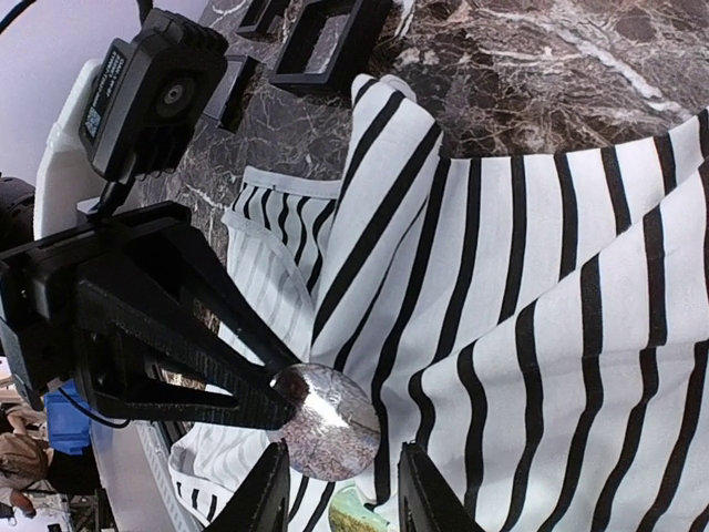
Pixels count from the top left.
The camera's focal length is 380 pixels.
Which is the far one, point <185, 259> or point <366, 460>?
Point <185, 259>

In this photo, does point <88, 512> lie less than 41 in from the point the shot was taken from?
Nope

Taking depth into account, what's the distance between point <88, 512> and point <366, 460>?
Approx. 143.2 in

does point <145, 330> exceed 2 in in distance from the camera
Yep

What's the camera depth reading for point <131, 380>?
Approx. 5.0 in

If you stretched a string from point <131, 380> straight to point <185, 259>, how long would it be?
Approx. 2.1 in

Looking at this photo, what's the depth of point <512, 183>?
Approx. 4.9 in

